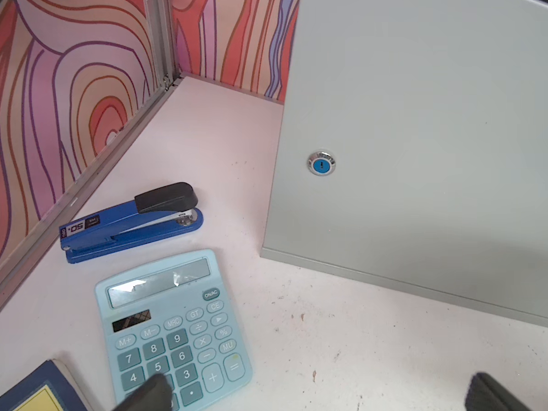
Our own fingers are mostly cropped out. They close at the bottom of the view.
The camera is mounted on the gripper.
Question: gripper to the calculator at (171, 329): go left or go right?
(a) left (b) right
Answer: a

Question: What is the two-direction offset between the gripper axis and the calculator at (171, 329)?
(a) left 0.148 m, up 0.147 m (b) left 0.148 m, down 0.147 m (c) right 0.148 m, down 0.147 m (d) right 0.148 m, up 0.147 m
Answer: b

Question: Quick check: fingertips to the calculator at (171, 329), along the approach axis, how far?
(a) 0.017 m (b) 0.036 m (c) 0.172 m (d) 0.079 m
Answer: c

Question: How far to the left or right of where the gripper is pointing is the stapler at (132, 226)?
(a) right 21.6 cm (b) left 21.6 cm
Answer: b

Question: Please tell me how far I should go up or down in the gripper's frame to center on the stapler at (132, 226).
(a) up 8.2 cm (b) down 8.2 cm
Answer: b

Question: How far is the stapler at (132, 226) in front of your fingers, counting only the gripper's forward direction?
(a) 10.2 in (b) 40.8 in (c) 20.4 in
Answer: a

